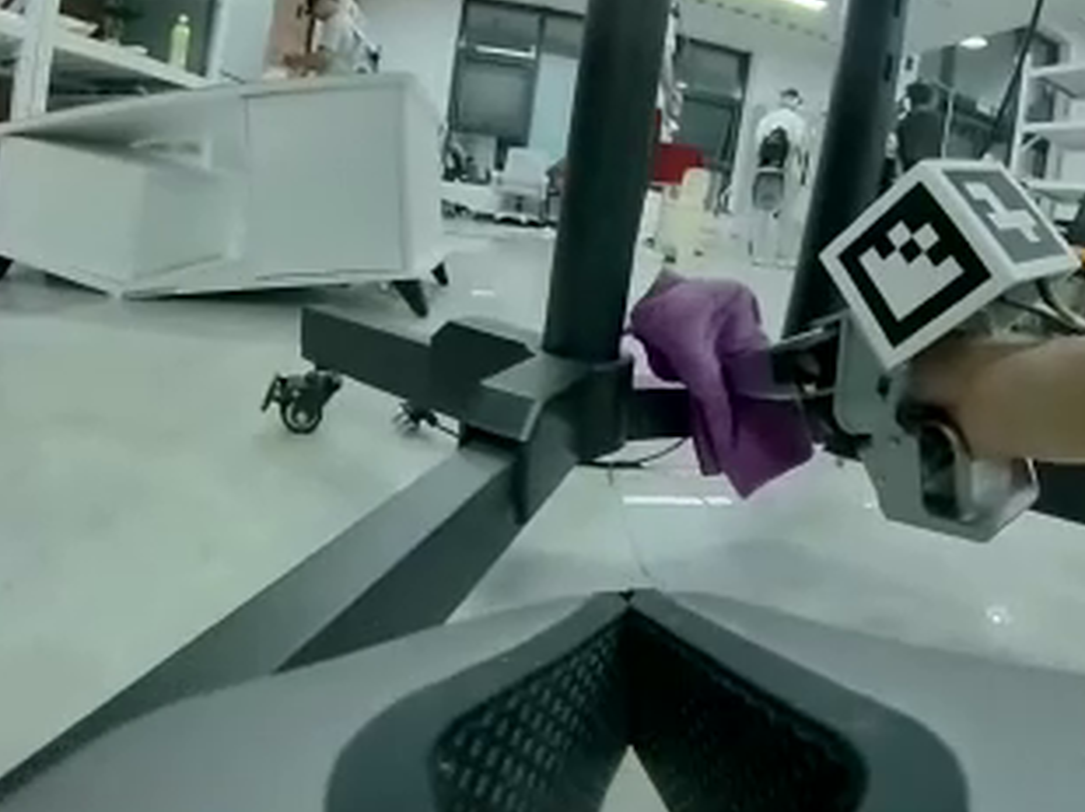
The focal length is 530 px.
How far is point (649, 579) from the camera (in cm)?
33.8
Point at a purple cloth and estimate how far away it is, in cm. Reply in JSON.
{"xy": [694, 327], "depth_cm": 34.7}
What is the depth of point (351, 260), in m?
0.87
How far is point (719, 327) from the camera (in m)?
0.35
